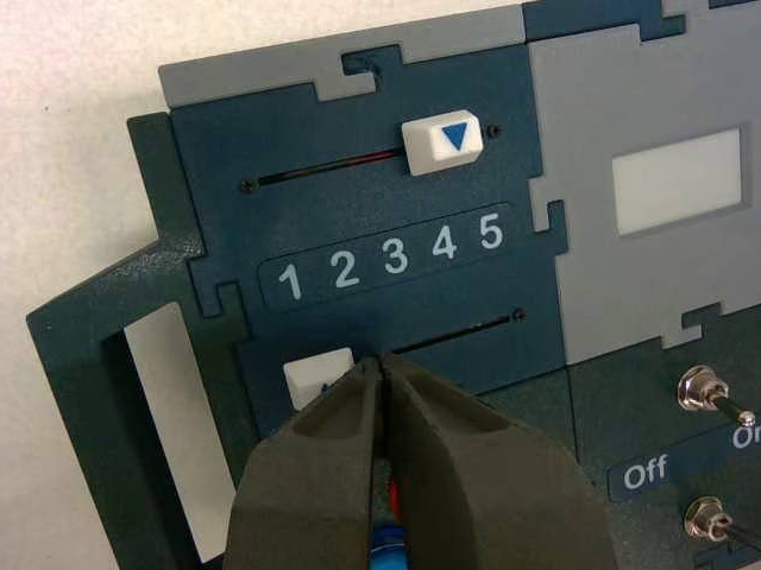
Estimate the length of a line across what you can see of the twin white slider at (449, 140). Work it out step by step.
Real size ≈ 1.9 cm
Edges: (406, 150), (480, 134)
Size in pixels = √((480 - 406)² + (150 - 134)²) = 76 px
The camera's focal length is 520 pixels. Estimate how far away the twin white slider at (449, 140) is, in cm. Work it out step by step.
Distance = focal length × real size / size in pixels = 520 × 1.9 / 76 = 13.0 cm
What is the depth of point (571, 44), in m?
0.15
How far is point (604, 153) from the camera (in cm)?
15.5
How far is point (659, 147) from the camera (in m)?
0.16
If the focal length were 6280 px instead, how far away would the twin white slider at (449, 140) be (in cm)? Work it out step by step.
Distance = focal length × real size / size in pixels = 6280 × 1.9 / 76 = 157.0 cm
